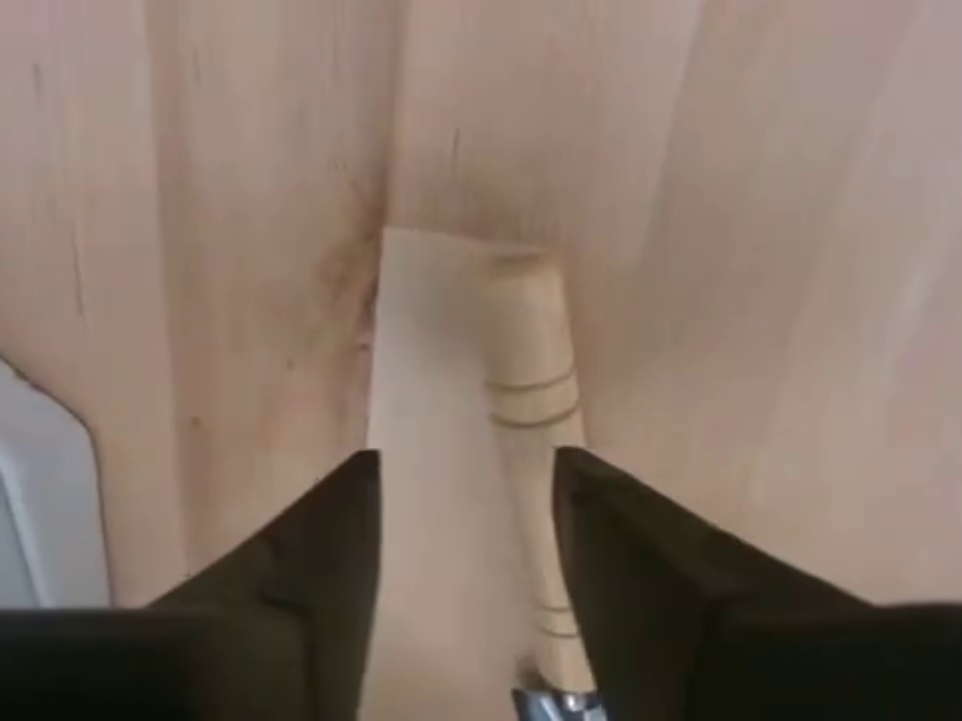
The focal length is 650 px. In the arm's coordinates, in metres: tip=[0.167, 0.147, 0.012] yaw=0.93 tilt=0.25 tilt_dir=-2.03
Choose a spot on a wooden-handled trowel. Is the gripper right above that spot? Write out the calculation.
Wooden-handled trowel: at (534, 429)
Where the gripper would land: (484, 431)
Error right in the picture ~ 0.010 m
Error up in the picture ~ 0.004 m
Picture right, in the arm's axes = (cos(yaw), sin(yaw)) = (cos(0.93), sin(0.93)) = (0.598, 0.802)
Picture up, in the arm's axes = (-sin(yaw), cos(yaw)) = (-0.802, 0.598)
Move = error right * picture right + error up * picture up = 0.010 * (0.598, 0.802) + 0.004 * (-0.802, 0.598) = (0.003, 0.010) m
Goal = tip + move = (0.167, 0.147) + (0.003, 0.010) = (0.170, 0.157) m
Distance to move = sqrt(0.003**2 + 0.010**2) = 0.010 m
Lined up (within 0.02 m)? 0.010 < 0.02, so yes
